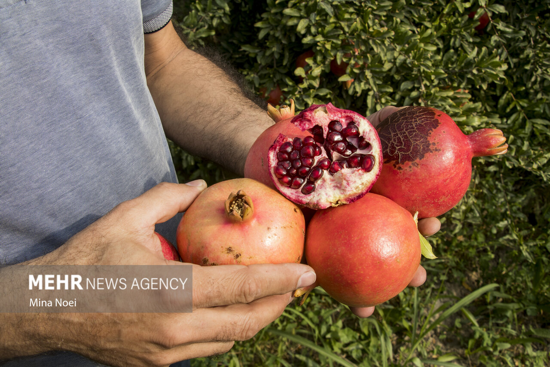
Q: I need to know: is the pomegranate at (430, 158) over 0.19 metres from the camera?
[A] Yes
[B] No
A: A
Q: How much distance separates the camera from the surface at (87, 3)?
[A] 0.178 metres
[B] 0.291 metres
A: B
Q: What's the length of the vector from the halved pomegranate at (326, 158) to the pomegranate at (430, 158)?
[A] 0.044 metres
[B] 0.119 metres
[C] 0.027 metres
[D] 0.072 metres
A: D
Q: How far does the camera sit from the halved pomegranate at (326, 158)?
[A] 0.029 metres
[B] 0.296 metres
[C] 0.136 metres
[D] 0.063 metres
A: B
